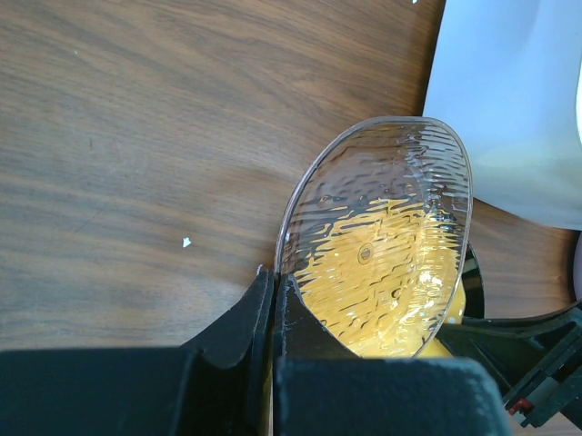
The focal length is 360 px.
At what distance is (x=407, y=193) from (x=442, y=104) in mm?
157

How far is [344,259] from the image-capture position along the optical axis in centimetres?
17.5

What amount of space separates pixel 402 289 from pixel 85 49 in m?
0.255

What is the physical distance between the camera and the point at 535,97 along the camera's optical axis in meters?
0.215

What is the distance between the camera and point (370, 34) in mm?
329

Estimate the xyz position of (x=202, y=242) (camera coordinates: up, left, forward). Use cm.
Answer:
(-1.7, 7.1, 26.8)

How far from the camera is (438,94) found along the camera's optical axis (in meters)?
0.311

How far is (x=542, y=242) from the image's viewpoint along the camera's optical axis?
44.2 centimetres

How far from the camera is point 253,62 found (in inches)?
11.11

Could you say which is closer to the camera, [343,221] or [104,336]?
[343,221]

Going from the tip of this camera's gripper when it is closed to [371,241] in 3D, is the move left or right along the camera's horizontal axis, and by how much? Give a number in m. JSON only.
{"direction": "right", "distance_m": 0.047}

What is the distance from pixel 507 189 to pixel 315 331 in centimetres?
25.5

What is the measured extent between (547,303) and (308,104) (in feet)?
1.311

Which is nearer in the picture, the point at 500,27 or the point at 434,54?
the point at 500,27

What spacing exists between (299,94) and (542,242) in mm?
364

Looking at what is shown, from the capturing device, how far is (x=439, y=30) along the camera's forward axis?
36.4 cm

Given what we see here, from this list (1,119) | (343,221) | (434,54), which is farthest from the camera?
(434,54)

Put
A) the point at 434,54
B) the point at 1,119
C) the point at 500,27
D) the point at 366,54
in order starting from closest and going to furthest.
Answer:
the point at 1,119 < the point at 500,27 < the point at 366,54 < the point at 434,54

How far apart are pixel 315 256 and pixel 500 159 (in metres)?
0.170

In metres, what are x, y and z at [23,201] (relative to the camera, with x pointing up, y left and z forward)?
(0.013, 0.173, 0.221)

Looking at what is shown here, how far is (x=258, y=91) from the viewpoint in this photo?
0.934 ft

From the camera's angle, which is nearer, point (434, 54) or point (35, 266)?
point (35, 266)

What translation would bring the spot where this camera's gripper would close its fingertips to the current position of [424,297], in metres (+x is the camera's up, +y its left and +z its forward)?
(-0.020, -0.082, 0.057)

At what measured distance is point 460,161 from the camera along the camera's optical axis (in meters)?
0.192

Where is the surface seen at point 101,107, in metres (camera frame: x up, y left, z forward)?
(0.077, 0.133, 0.238)

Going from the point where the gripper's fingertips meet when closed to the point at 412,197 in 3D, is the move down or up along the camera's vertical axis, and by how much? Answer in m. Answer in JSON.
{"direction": "up", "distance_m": 0.037}

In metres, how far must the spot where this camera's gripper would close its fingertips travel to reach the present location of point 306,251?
0.020
